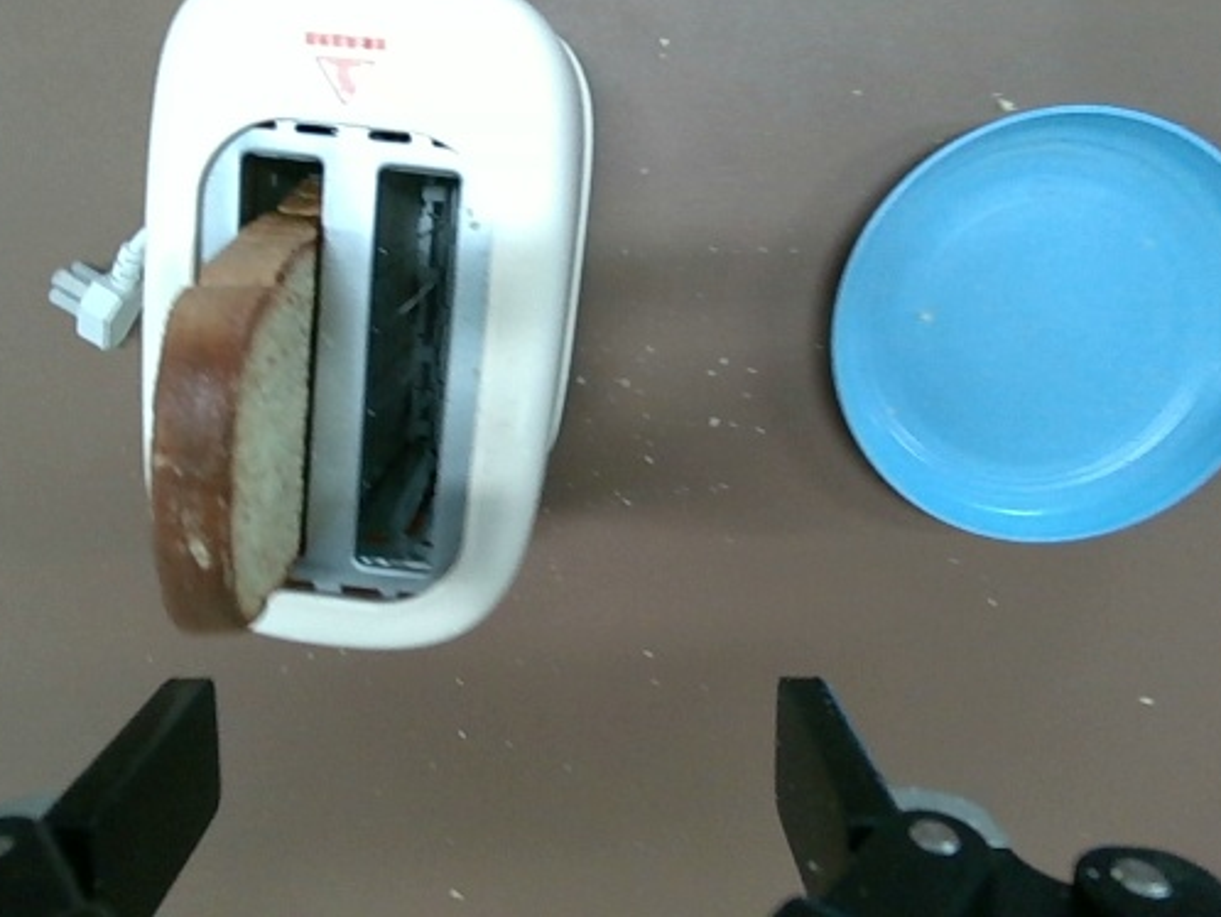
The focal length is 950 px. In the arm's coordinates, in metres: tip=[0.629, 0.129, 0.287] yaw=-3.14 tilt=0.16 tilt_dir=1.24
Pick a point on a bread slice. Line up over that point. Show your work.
Bread slice: at (234, 388)
Where the gripper would land: (550, 427)
Offset right in the image ≈ -0.069 m
Offset up in the image ≈ 0.037 m
Image right, in the arm's axes = (cos(yaw), sin(yaw)) = (cos(-3.14), sin(-3.14)) = (-1.000, -0.002)
Image up, in the arm's axes = (-sin(yaw), cos(yaw)) = (0.002, -1.000)
Move = offset right × image right + offset up × image up = -0.069 × (-1.000, -0.002) + 0.037 × (0.002, -1.000) = (0.069, -0.037) m
New position = tip + move = (0.629, 0.129) + (0.069, -0.037) = (0.698, 0.092) m
Length of the move = √(0.069² + (-0.037)²) = 0.078 m
Lined up before moving (within 0.02 m)? 0.078 ≥ 0.02, so no
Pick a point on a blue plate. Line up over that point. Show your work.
Blue plate: at (1060, 342)
Where the gripper would land: (550, 427)
Offset right in the image ≈ 0.227 m
Offset up in the image ≈ -0.009 m, after correcting for the viewing angle (in raw pixels, the point is above the landing spot)
Image right, in the arm's axes = (cos(yaw), sin(yaw)) = (cos(-3.14), sin(-3.14)) = (-1.000, -0.002)
Image up, in the arm's axes = (-sin(yaw), cos(yaw)) = (0.002, -1.000)
Move = offset right × image right + offset up × image up = 0.227 × (-1.000, -0.002) + (-0.009) × (0.002, -1.000) = (-0.227, 0.009) m
New position = tip + move = (0.629, 0.129) + (-0.227, 0.009) = (0.402, 0.138) m
Length of the move = √((-0.227)² + 0.009²) = 0.227 m
Lined up before moving (within 0.02 m)? 0.227 ≥ 0.02, so no
